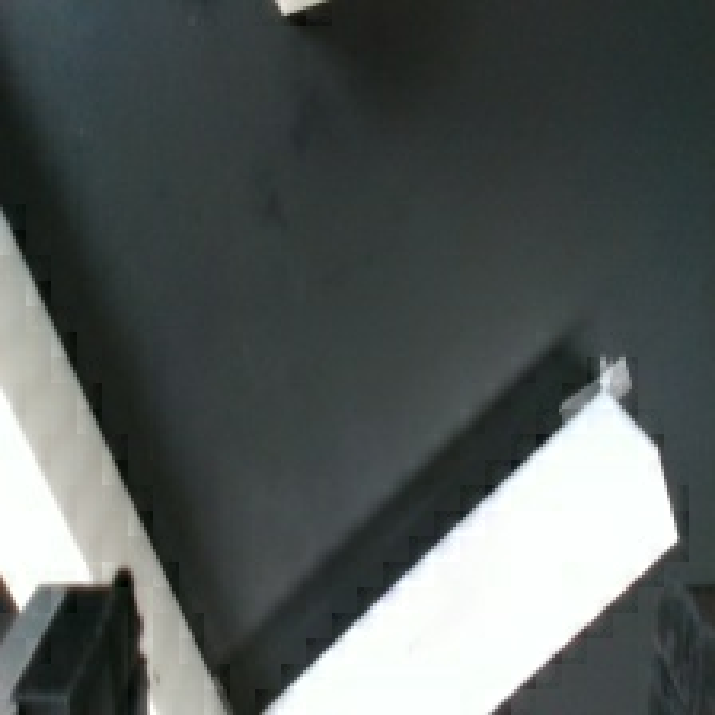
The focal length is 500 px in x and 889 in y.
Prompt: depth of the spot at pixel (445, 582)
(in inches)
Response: 6.6

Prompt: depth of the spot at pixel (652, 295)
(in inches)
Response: 6.8

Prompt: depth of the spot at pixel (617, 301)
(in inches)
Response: 6.8

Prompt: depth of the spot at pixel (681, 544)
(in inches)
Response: 7.5

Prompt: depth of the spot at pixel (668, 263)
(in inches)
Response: 6.8

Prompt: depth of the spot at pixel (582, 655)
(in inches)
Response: 7.7

